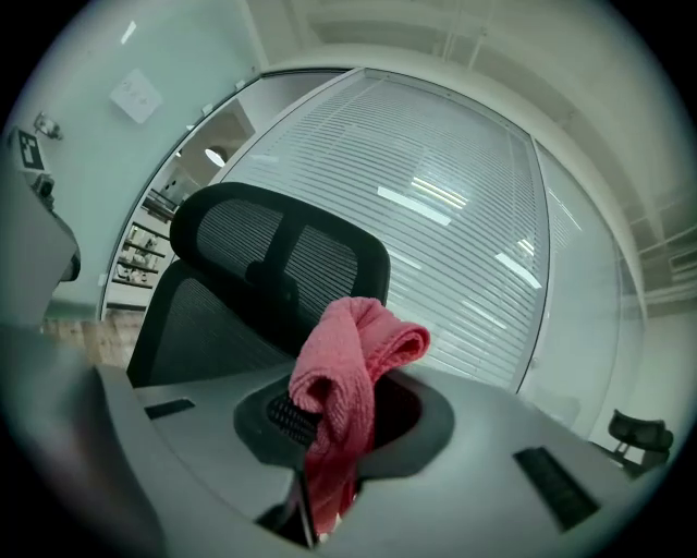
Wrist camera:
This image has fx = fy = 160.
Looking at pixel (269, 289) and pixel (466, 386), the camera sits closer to pixel (269, 289).
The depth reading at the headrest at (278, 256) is 219 millimeters.
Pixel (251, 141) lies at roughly 451 millimeters from the camera.
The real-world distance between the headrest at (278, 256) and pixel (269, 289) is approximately 48 millimeters.
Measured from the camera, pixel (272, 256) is 220 millimeters away.
